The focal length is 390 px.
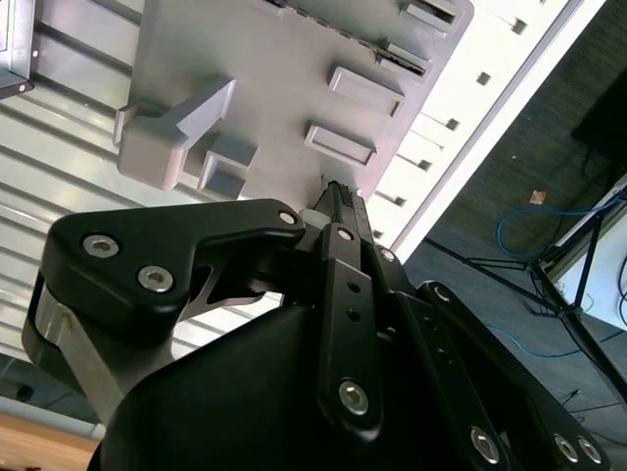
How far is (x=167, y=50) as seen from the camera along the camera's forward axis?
0.949 feet

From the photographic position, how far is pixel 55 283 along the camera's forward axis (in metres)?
0.075

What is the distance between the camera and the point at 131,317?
7.0 cm

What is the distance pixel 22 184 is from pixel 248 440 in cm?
40.9

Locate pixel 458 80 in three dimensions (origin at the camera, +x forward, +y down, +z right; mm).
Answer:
(297, -116, 112)

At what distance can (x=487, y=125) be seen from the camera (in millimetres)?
313

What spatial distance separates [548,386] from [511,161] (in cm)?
113.9

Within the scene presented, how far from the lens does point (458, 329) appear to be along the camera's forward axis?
11.0 cm

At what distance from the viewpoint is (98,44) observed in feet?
0.969

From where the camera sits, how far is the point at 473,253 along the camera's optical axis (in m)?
1.365

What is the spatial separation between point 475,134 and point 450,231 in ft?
3.454

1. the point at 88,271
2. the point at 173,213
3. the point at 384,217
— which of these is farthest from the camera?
the point at 384,217

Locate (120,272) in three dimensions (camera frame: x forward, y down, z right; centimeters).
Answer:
(7.3, 0.8, -3.6)

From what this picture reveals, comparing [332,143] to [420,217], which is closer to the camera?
[332,143]

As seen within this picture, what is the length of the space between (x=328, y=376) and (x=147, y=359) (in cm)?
3.5

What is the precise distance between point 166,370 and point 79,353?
0.024 m

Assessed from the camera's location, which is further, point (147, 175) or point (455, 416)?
point (147, 175)

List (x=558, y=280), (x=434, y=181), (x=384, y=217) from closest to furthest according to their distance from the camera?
(x=434, y=181) → (x=384, y=217) → (x=558, y=280)

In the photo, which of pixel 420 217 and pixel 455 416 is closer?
pixel 455 416

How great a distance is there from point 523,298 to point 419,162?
1356 millimetres

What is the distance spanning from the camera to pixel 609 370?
90.8 cm

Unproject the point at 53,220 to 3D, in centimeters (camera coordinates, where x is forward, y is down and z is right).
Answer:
(38.1, -1.2, -25.7)

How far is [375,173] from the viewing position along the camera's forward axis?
33.3cm
